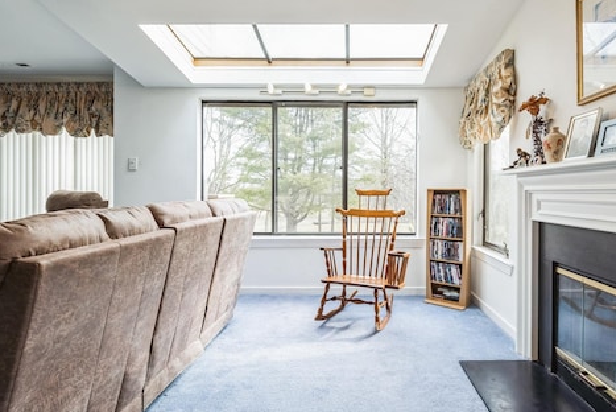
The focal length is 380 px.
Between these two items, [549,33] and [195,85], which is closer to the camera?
[549,33]

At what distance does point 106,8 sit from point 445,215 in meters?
3.19

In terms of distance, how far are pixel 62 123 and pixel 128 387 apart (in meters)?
3.78

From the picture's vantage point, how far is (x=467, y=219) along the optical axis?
11.3ft

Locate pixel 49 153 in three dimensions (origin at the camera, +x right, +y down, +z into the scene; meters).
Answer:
(-2.93, -0.62, 4.72)

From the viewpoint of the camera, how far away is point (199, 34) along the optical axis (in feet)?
11.9

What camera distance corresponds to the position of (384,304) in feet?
11.0

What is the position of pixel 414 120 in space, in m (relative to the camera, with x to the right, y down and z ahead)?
(1.17, -0.93, 3.97)

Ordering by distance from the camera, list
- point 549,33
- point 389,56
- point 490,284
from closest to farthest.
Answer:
point 549,33 → point 490,284 → point 389,56

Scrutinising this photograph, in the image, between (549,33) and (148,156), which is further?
(148,156)

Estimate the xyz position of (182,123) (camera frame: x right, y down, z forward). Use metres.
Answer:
(-1.28, -0.87, 4.09)

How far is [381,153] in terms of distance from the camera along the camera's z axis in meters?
4.01

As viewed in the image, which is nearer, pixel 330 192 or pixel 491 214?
pixel 491 214

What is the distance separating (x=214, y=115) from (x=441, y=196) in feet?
8.40

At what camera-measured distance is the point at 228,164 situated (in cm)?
422

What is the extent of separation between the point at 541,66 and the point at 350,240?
223cm

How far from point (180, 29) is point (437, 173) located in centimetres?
280

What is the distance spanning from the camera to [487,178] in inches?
134

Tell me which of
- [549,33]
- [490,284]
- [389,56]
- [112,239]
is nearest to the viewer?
[112,239]

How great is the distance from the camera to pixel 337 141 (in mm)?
4057

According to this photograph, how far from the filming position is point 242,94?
4049 millimetres

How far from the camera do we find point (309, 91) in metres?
3.79

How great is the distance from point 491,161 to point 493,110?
0.78 m
